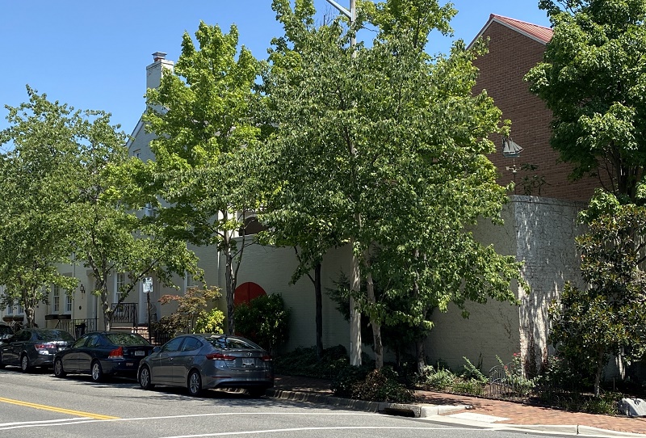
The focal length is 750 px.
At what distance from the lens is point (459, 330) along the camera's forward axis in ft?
63.2

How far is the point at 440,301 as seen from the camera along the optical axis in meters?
15.0

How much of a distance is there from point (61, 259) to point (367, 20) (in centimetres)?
1704

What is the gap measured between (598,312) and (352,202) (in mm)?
5265

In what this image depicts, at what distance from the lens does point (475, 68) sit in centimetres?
1864

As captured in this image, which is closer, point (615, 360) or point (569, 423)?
point (569, 423)

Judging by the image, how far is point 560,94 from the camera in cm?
1811

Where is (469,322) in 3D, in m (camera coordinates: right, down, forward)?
(3.72, 2.61, 19.08)

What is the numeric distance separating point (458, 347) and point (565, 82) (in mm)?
7062

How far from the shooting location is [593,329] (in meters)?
14.5

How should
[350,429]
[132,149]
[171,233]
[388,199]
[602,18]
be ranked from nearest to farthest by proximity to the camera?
[350,429] → [388,199] → [602,18] → [171,233] → [132,149]

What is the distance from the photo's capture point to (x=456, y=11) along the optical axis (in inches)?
789

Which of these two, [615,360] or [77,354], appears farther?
[77,354]

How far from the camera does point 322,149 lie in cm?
1559

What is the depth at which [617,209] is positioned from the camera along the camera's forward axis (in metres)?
16.5

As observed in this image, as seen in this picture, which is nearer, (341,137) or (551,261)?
(341,137)

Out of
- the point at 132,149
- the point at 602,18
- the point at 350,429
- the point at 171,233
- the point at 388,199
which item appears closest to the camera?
the point at 350,429

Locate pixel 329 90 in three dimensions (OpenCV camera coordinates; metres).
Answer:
(0.14, -2.68, 15.71)

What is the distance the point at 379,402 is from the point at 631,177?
8.54 metres

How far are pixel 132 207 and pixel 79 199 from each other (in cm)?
592

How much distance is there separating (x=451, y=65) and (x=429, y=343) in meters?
7.34

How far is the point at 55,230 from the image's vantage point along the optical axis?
25.9m

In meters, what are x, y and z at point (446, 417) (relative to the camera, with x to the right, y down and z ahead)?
(2.34, 3.74, 14.19)
